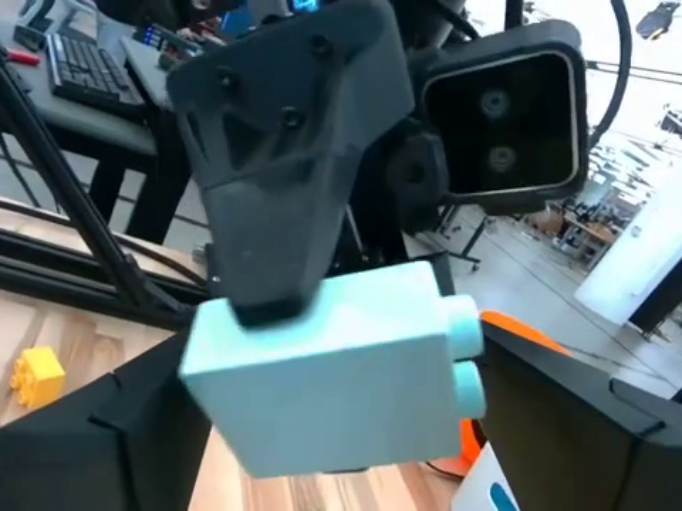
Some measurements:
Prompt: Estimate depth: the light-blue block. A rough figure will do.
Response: 0.07 m or so.

